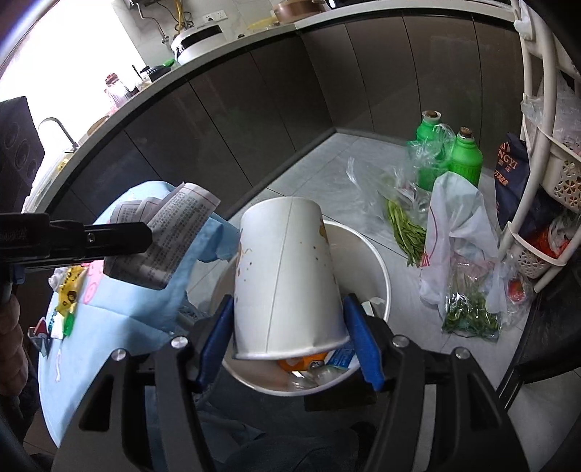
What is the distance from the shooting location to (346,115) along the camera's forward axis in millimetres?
1177

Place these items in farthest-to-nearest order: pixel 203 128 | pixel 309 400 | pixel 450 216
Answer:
pixel 203 128 → pixel 450 216 → pixel 309 400

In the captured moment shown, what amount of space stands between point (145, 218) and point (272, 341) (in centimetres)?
11.1

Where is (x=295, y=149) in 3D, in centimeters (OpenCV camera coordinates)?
(2.0, -54.1, 123.9)

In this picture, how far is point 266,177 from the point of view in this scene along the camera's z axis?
3.963ft

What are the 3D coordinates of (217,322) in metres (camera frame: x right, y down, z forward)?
(-0.033, 0.036, 0.091)

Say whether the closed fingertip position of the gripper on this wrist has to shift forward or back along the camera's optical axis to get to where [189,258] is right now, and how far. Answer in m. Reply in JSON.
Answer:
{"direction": "forward", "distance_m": 0.096}

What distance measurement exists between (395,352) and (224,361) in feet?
0.60

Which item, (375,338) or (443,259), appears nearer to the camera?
(375,338)

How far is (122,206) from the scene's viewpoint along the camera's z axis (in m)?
0.12

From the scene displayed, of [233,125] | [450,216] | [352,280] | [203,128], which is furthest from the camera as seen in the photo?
[233,125]

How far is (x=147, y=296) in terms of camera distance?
0.16 metres

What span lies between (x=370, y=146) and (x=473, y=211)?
0.82 metres

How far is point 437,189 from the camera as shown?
51.7cm

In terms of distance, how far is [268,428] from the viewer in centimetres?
54.8

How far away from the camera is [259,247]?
0.353 feet

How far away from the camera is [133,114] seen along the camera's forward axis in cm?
62.3

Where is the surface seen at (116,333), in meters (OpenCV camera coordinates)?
(-0.153, 0.080, 0.137)

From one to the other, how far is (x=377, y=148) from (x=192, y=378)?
1296 millimetres

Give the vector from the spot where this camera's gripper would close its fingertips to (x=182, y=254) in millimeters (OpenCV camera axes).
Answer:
(-71, -28, 1)

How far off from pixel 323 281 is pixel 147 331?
6.15 inches

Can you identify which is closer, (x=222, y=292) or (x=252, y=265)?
(x=252, y=265)

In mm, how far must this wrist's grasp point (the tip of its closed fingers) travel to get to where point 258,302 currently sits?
39

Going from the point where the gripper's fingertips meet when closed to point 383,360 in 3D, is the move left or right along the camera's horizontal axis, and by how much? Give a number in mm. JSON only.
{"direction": "right", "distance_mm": 32}

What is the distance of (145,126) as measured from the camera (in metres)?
0.68

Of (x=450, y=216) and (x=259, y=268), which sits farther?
(x=450, y=216)

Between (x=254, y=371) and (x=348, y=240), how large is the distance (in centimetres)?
18.4
